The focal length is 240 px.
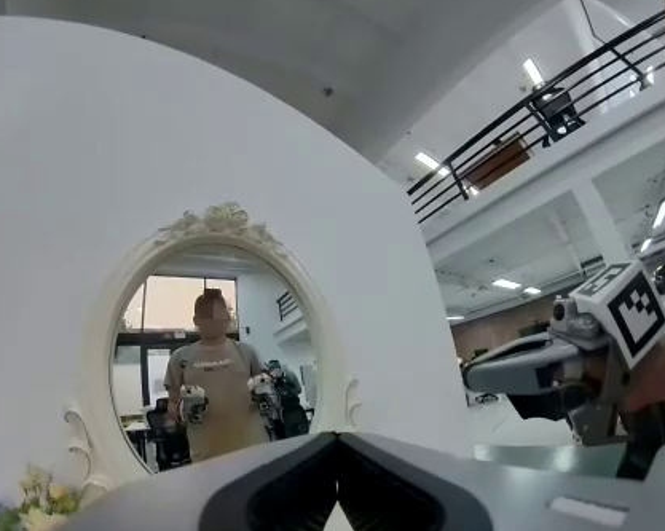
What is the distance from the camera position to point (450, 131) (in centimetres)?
422.3

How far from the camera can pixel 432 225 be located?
3.284 meters

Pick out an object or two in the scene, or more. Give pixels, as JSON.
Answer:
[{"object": "mirror", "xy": [216, 350]}]

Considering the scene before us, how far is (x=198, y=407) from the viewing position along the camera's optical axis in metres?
0.413

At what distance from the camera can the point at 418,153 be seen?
189.73 inches

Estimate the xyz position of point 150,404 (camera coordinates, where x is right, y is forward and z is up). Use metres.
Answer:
(-0.374, 0.365, -0.263)

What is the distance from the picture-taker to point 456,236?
9.865ft

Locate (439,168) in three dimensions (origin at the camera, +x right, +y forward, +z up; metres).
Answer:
(1.546, 3.379, 1.476)

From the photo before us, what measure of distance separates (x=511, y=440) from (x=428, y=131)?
5300mm

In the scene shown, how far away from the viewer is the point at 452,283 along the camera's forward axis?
4.347 meters

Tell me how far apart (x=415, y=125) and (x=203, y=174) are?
4669 mm

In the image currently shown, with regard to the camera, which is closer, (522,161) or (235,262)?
(235,262)

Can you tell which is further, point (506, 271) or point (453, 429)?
point (506, 271)

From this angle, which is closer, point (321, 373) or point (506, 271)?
point (321, 373)

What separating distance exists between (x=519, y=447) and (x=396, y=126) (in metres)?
5.377

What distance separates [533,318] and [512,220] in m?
4.516

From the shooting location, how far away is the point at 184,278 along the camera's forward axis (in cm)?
52.7

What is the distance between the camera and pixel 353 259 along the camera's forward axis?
2.728ft
